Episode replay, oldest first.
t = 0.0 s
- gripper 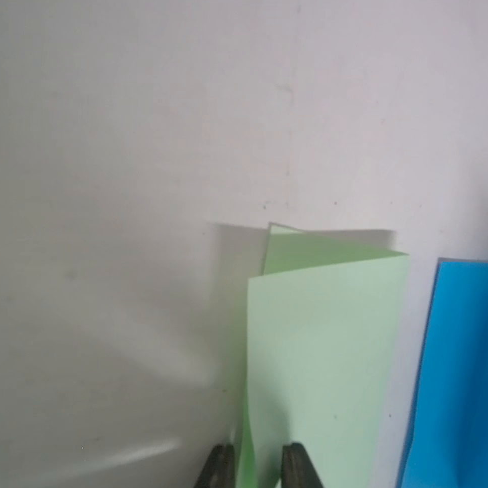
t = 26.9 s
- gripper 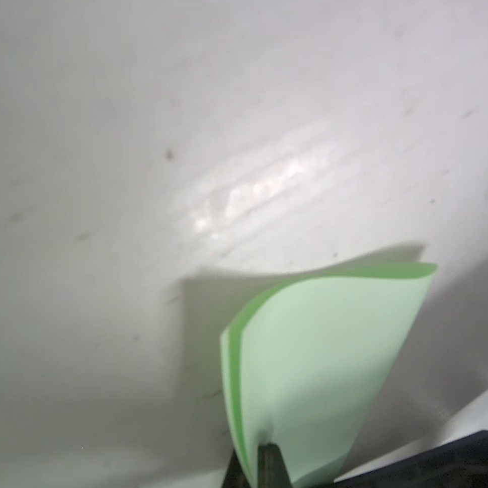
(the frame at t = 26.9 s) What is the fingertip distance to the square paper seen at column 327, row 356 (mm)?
It's 34 mm.
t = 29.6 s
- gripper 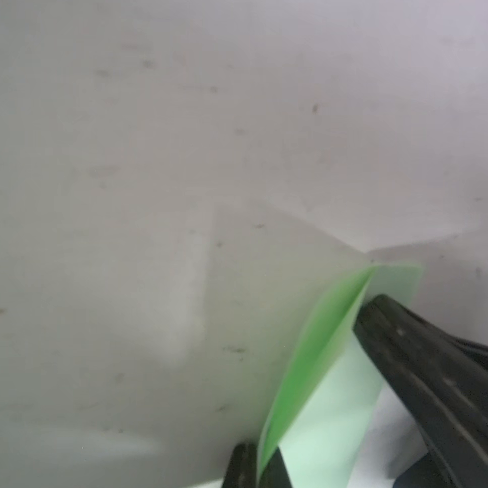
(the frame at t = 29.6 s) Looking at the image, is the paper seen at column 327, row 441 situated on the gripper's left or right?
It's right for the paper seen at column 327, row 441.
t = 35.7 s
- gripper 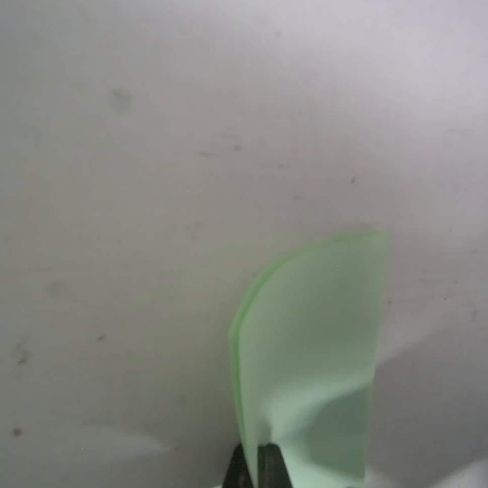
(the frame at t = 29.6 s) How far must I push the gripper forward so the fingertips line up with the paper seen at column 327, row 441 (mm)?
Approx. 12 mm.
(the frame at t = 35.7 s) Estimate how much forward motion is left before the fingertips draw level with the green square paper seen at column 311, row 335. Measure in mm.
Approx. 10 mm.
